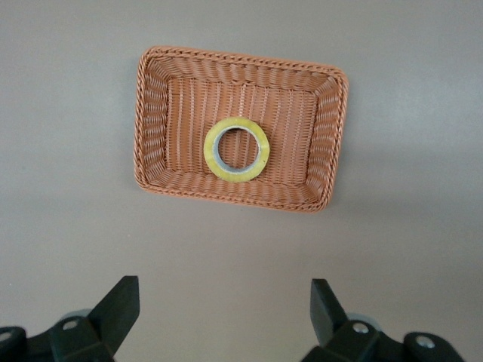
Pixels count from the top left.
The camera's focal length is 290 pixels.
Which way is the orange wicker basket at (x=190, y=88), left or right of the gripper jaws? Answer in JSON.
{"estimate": "left"}
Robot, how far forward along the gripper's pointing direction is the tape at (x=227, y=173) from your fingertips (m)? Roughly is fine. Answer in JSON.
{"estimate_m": 0.35}
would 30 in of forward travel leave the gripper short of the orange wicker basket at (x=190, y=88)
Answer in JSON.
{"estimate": false}
